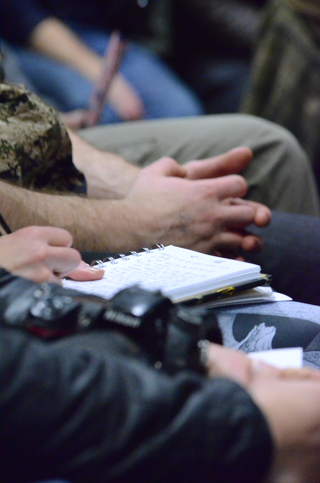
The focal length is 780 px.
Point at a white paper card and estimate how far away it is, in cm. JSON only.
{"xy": [281, 357], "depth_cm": 63.3}
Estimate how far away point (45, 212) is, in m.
0.770
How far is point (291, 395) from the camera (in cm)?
57.9
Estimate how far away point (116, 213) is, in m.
0.802
